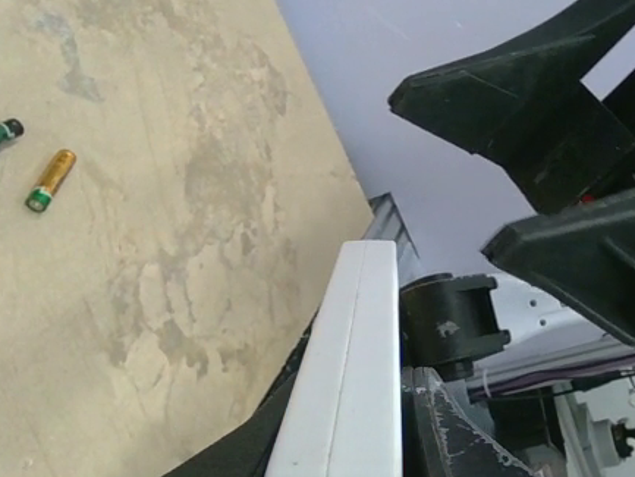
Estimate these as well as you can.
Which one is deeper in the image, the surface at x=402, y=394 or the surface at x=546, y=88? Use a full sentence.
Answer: Out of the surface at x=546, y=88 and the surface at x=402, y=394, the one further from the camera is the surface at x=546, y=88.
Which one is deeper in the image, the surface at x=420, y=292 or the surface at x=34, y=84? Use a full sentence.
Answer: Out of the surface at x=34, y=84 and the surface at x=420, y=292, the one further from the camera is the surface at x=420, y=292.
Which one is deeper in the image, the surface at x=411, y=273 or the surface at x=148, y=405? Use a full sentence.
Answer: Out of the surface at x=148, y=405 and the surface at x=411, y=273, the one further from the camera is the surface at x=411, y=273.
